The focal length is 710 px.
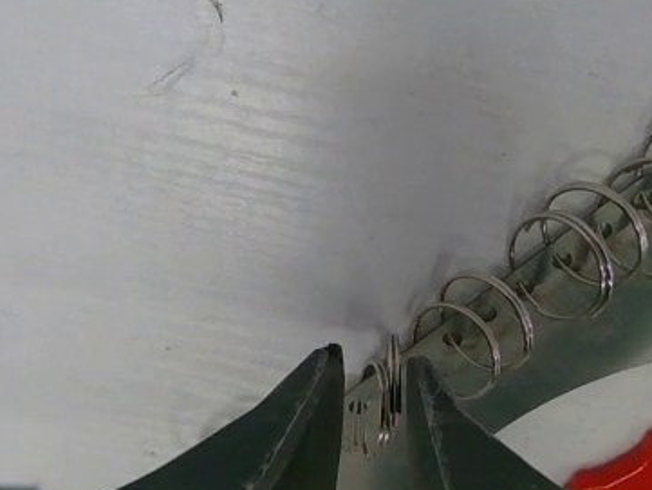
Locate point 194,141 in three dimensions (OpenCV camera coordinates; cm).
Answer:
(-2.6, -2.0, 14.5)

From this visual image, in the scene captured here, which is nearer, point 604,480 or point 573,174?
point 573,174

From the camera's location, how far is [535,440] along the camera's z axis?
0.172 meters

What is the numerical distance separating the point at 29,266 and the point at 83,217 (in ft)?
0.065

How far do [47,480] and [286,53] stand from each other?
0.137 meters

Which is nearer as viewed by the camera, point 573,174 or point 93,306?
point 573,174

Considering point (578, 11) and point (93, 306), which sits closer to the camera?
point (578, 11)

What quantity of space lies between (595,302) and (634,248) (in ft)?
0.048

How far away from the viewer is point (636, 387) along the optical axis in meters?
0.160

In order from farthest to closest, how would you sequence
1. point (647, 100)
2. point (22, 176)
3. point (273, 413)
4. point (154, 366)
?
point (154, 366) > point (22, 176) > point (647, 100) > point (273, 413)

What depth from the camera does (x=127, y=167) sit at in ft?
0.492

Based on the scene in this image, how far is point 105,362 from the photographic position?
0.176 meters

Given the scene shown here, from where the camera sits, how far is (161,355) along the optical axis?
173mm

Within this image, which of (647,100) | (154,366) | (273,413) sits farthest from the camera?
(154,366)

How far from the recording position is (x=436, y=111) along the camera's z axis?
0.136m

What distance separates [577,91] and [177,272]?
92 millimetres

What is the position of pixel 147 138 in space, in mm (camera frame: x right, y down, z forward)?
(-35, -21, 146)

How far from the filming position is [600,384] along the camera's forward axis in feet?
0.528

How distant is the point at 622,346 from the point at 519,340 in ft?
0.078

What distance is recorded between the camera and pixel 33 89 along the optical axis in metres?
0.145

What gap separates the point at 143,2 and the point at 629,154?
0.095 meters

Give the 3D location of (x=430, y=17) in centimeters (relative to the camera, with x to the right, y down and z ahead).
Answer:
(1.9, -4.0, 12.8)

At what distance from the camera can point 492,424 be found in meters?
0.170
